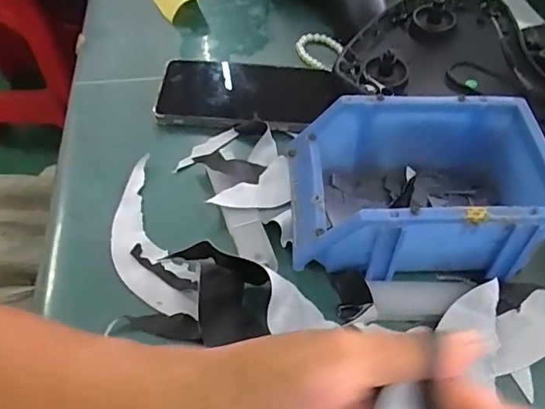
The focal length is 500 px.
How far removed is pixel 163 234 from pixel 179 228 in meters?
0.013

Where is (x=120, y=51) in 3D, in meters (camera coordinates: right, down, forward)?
(-0.174, -0.176, 0.588)

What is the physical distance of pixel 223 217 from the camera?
39.0 cm

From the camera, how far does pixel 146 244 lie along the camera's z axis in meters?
0.375

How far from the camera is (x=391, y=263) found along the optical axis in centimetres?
33.6

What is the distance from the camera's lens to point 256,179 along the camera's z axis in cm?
40.6

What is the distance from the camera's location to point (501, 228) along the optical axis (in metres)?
0.321

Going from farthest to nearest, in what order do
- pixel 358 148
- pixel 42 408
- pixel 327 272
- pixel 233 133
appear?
pixel 233 133
pixel 358 148
pixel 327 272
pixel 42 408

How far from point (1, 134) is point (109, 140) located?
137.6 cm

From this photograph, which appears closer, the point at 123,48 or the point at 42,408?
the point at 42,408

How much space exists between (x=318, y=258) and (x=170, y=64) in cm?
27.5

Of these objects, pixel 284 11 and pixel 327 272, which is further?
pixel 284 11

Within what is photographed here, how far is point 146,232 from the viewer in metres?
0.384

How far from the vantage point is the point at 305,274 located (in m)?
0.366

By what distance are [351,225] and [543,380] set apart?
6.18 inches

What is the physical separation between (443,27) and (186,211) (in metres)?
0.301

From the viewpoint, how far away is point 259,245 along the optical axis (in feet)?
1.229

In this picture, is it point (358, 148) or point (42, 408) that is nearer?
point (42, 408)

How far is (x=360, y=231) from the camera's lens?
12.10 inches

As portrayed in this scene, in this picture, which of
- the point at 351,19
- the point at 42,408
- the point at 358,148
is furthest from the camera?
the point at 351,19

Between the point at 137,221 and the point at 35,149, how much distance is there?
1.383 metres

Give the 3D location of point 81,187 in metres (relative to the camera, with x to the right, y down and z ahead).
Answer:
(-0.155, -0.013, 0.416)

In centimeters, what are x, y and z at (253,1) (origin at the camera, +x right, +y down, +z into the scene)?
(-2.3, -25.6, 63.6)
